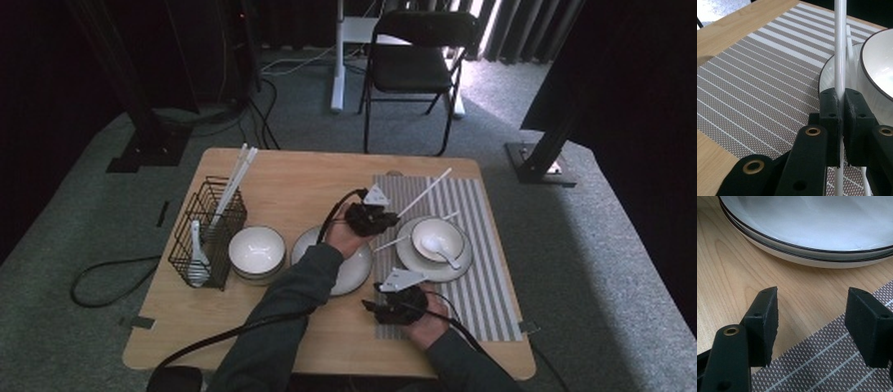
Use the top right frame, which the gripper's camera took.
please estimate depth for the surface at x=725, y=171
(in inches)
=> Approx. 6.7 inches.
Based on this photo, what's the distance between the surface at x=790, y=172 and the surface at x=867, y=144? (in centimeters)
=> Approx. 3.8 centimeters.
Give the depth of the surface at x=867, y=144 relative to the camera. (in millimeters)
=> Approx. 72 millimeters.
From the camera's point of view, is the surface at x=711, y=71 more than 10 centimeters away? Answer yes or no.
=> Yes.
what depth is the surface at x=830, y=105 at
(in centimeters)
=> Approx. 8.7 centimeters.
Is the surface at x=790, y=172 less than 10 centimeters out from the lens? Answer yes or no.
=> Yes.
